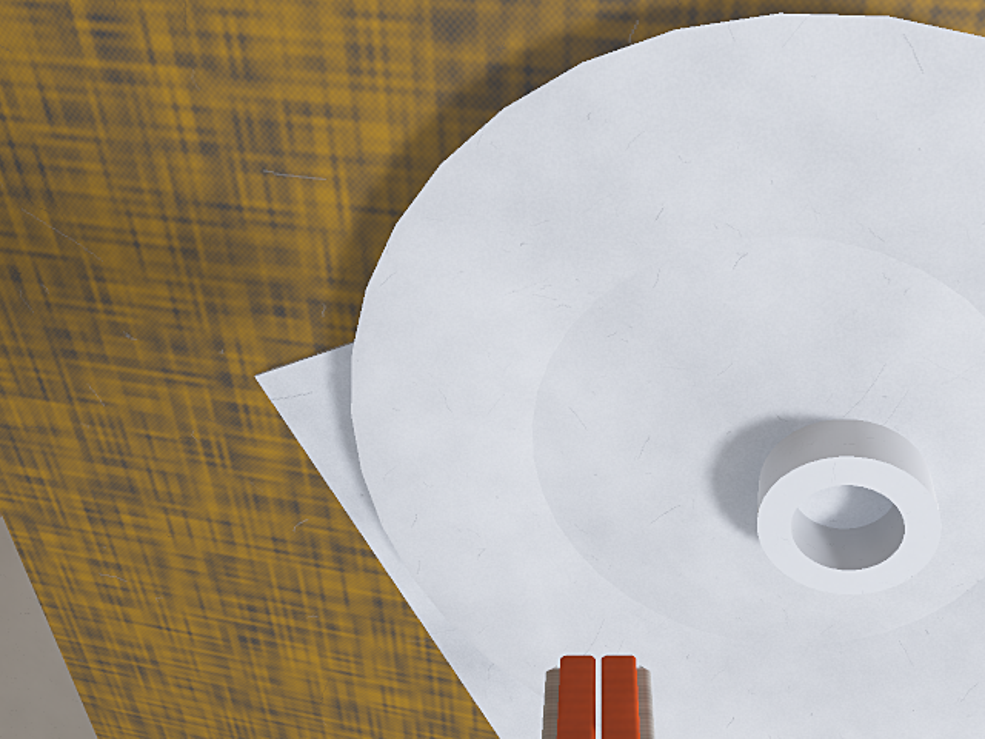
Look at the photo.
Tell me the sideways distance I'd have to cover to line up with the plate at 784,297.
Right: 0.052 m
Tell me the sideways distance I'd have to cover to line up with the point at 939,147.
Right: 0.081 m
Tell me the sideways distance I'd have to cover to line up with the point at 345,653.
Left: 0.109 m
